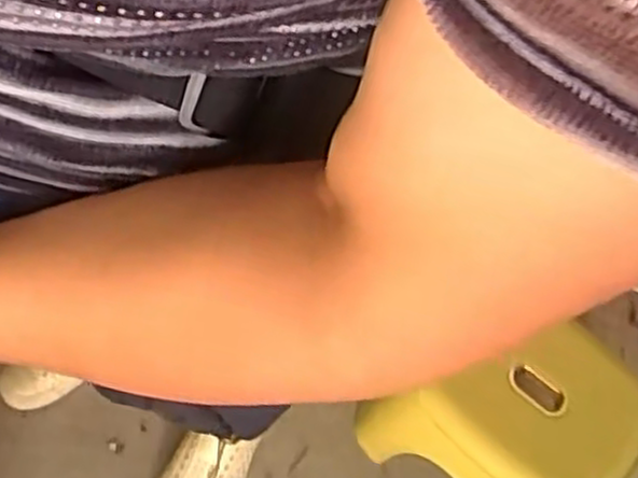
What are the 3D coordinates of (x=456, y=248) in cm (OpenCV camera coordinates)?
(3.3, 0.2, 20.8)

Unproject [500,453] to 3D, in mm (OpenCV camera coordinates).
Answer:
(210, 248, 1019)

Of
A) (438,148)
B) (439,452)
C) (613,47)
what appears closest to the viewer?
(613,47)

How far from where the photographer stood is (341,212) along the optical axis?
9.69 inches

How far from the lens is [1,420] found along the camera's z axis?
115.8 centimetres

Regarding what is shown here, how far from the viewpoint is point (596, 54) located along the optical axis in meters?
0.149

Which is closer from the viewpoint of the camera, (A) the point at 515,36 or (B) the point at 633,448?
(A) the point at 515,36

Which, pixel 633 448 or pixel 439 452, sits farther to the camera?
pixel 439 452

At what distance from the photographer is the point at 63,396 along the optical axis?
3.804 ft

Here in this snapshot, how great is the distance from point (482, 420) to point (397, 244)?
34.03 inches

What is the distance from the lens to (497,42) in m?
0.156

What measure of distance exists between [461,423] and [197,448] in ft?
1.104

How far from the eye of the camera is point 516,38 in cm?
15.2

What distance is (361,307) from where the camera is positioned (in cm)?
22.8

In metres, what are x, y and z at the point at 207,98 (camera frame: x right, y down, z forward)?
(-0.041, -0.051, 0.295)

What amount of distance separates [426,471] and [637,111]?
3.372 ft

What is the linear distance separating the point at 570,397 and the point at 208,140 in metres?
0.766

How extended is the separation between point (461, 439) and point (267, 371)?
2.738 feet

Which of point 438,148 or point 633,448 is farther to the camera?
point 633,448

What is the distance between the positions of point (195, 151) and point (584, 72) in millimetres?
184

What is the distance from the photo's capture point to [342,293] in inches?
9.18

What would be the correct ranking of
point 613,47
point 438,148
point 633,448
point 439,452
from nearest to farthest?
point 613,47 → point 438,148 → point 633,448 → point 439,452

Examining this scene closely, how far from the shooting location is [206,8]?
159 mm
